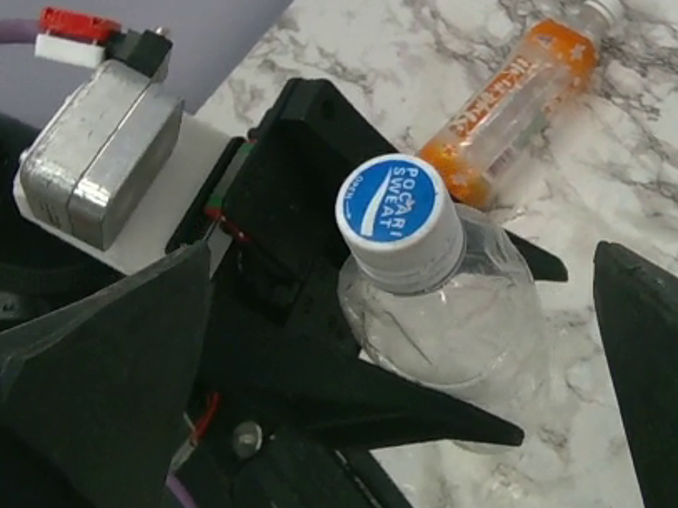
Quick check: is the cap @ [395, 212] more than 6.3 cm wide? Yes or no? no
the move from the bottle @ [437, 287] to the cap @ [395, 212] in camera left/right, up/down, forward/back? (in cm) left by 1.1, up by 2.2 and back by 1.6
